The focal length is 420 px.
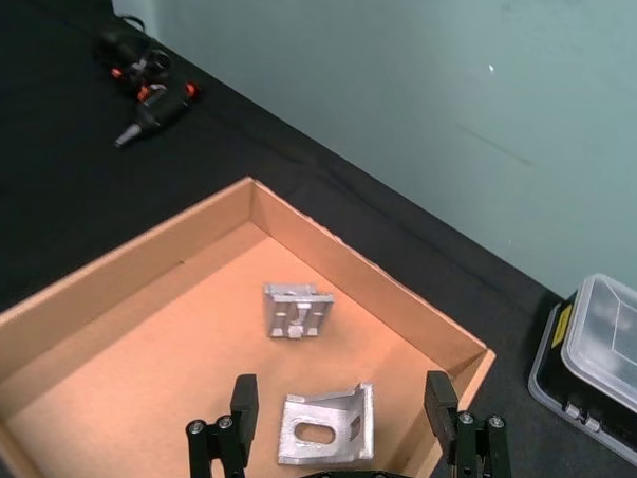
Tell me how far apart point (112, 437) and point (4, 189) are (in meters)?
0.21

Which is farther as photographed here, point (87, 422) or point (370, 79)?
point (370, 79)

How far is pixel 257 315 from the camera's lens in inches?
10.65

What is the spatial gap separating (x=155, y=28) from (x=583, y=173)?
916 mm

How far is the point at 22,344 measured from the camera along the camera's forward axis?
0.21m

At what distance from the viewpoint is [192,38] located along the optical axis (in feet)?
2.91

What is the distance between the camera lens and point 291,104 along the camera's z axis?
0.80 metres

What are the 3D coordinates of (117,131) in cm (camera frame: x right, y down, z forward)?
(-18.0, -9.6, 36.9)

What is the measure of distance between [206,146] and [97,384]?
0.750ft

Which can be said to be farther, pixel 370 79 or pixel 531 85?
pixel 370 79

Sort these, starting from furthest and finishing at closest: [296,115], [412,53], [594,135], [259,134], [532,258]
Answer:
1. [296,115]
2. [532,258]
3. [412,53]
4. [594,135]
5. [259,134]

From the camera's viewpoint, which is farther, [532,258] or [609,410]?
[532,258]

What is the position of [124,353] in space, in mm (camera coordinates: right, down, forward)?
(-112, 66, 236)

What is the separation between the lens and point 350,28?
0.64m

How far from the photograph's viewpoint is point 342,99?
28.07 inches

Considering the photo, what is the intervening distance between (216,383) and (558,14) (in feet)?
1.71

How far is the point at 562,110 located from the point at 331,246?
0.40 m

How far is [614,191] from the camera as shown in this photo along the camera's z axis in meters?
0.52

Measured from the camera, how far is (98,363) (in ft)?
0.75

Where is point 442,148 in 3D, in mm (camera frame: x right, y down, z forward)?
(189, -138, 640)

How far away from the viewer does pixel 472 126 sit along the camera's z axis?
1.941 feet

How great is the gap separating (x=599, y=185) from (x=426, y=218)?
1.000 ft

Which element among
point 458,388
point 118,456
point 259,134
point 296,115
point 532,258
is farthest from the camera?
point 296,115
